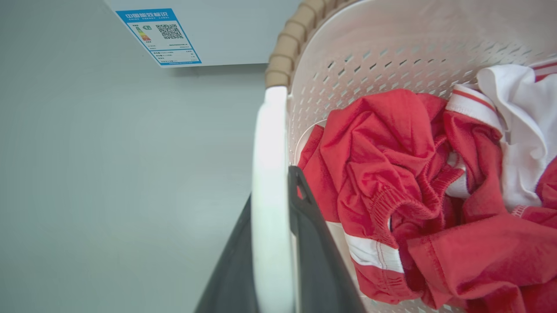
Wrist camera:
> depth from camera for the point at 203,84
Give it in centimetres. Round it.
That's 30 cm.
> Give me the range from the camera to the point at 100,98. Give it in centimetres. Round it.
It's roughly 29 cm from the lens.
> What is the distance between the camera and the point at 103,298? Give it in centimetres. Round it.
I'd say 28 cm.
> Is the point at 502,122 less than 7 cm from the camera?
no
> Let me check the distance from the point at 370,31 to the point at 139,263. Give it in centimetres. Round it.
Roughly 36 cm.
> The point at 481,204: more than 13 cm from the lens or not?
yes
